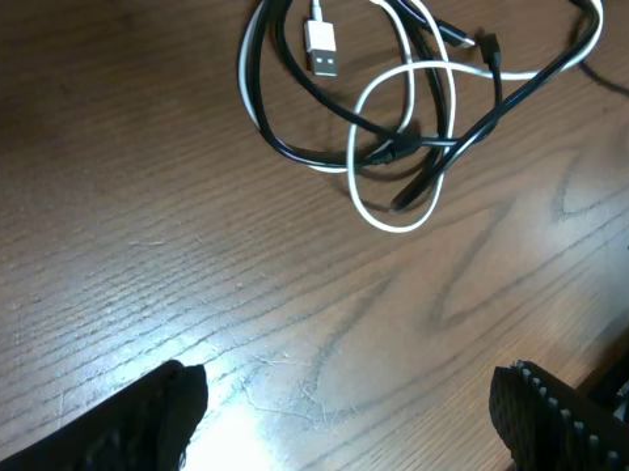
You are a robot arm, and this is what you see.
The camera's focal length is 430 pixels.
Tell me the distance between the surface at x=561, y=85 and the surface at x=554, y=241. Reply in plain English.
The distance from the surface at x=561, y=85 to the surface at x=554, y=241 is 0.117m.
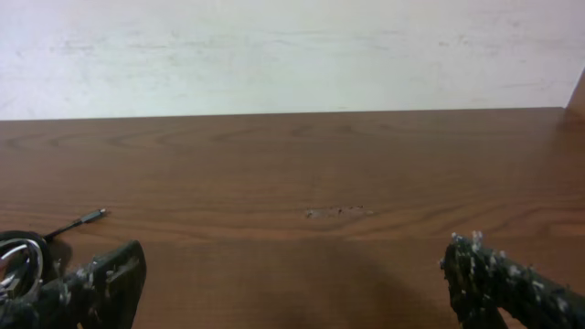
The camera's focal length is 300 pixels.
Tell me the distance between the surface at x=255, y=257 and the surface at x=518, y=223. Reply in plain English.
The distance from the surface at x=255, y=257 to the surface at x=518, y=223 is 0.295m.
